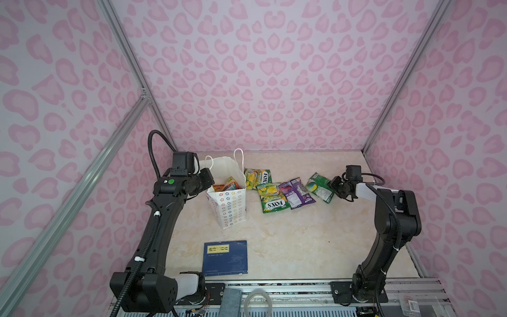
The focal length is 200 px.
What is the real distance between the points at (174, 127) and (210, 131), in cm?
20.5
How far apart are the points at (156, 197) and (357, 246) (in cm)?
83.0
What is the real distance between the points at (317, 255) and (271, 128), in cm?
69.6
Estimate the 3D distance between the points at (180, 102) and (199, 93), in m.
0.116
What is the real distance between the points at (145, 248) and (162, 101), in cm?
81.2
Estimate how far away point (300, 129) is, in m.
1.145
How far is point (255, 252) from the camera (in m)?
0.848
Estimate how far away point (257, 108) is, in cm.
104.1
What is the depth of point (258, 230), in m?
0.915
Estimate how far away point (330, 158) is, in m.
1.209
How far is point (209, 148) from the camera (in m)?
1.234
